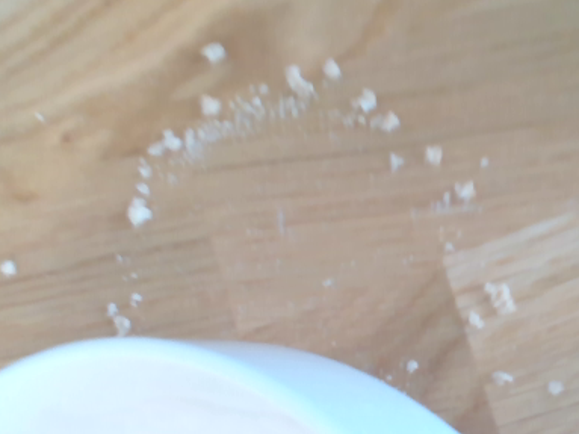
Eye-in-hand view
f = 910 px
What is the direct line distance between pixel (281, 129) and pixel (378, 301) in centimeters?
4.6 centimeters.
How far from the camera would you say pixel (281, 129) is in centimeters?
21.0 centimeters.
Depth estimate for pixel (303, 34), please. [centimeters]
21.1 centimeters.
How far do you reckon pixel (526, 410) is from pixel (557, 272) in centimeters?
2.8 centimeters.
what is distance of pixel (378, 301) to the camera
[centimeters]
19.5 centimeters.
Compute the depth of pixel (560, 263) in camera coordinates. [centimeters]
18.3 centimeters.
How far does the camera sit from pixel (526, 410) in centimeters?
18.1 centimeters.
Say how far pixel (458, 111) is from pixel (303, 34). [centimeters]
4.1 centimeters.
